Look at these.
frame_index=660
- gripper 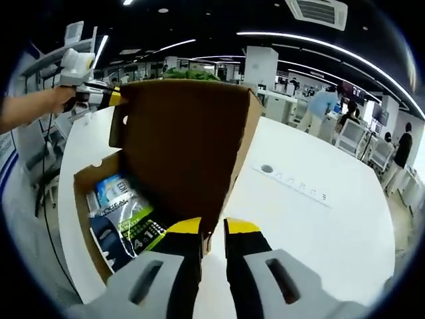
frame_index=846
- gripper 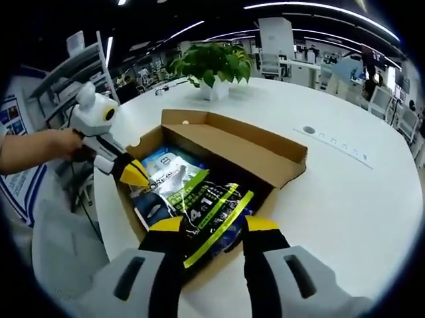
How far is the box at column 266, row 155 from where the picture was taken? 25.3 cm.
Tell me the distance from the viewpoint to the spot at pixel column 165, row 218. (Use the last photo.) 15.6 cm.
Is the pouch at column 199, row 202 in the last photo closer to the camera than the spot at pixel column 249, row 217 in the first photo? Yes.
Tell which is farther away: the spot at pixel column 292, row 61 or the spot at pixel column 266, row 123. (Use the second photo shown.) The spot at pixel column 292, row 61.
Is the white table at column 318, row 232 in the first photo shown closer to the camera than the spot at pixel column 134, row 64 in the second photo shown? Yes.
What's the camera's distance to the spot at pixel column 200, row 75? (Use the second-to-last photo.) 53.7 cm.
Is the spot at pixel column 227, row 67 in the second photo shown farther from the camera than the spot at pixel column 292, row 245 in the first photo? Yes.
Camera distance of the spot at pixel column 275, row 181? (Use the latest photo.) 15.6 cm.
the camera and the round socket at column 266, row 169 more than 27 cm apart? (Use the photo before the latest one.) Yes.
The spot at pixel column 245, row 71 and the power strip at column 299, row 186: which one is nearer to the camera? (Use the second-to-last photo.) The power strip at column 299, row 186.
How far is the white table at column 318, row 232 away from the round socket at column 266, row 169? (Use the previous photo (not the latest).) 25.3 cm.
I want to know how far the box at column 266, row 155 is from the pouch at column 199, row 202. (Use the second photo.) 15.5 cm.
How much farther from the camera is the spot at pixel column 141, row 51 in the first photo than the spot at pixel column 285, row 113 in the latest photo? 385.7 cm.
